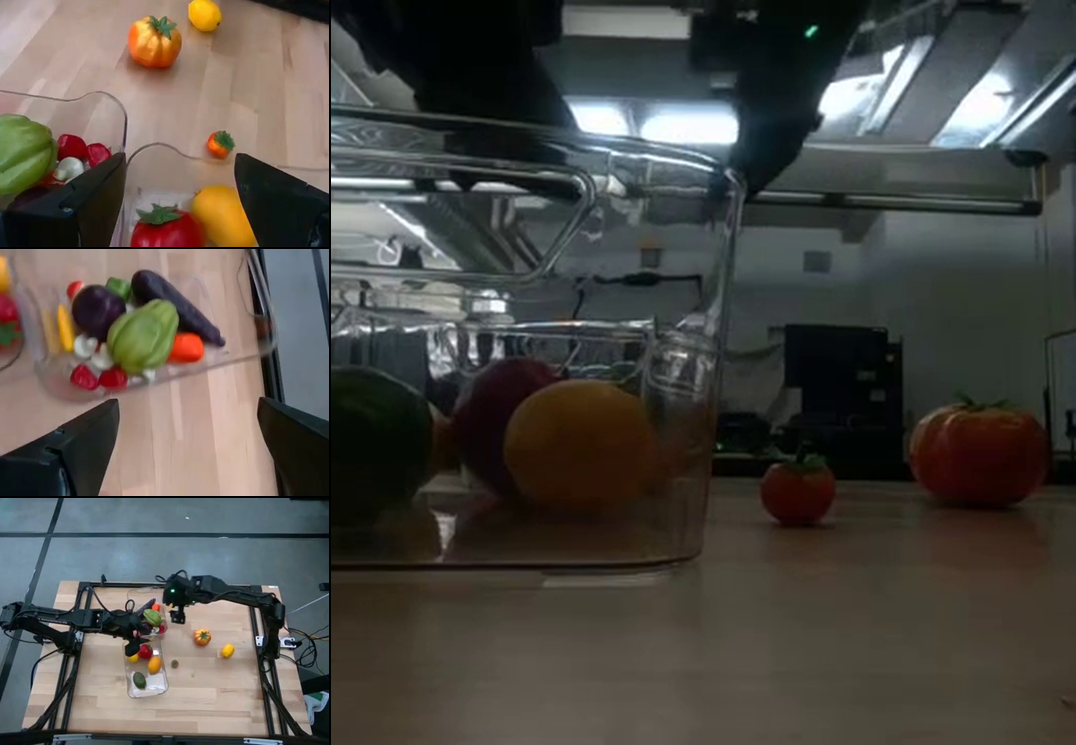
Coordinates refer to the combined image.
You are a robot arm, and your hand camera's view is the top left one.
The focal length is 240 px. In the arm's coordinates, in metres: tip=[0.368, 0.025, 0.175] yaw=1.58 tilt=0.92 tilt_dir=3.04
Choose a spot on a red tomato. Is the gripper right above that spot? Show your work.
Red tomato: at (161, 233)
Spot straight below the gripper: (153, 214)
Offset right in the picture ~ 0.006 m
Offset up in the picture ~ -0.016 m
Picture right, in the arm's axes = (cos(yaw), sin(yaw)) = (cos(1.58), sin(1.58)) = (-0.009, 1.000)
Picture up, in the arm's axes = (-sin(yaw), cos(yaw)) = (-1.000, -0.009)
Move = offset right * picture right + offset up * picture up = 0.006 * (-0.009, 1.000) + (-0.016) * (-1.000, -0.009) = (0.016, 0.006) m
New position = tip + move = (0.368, 0.025) + (0.016, 0.006) = (0.384, 0.031) m
Distance to move = sqrt(0.016**2 + 0.006**2) = 0.017 m
Lined up (within 0.02 m)? 0.017 < 0.02, so yes
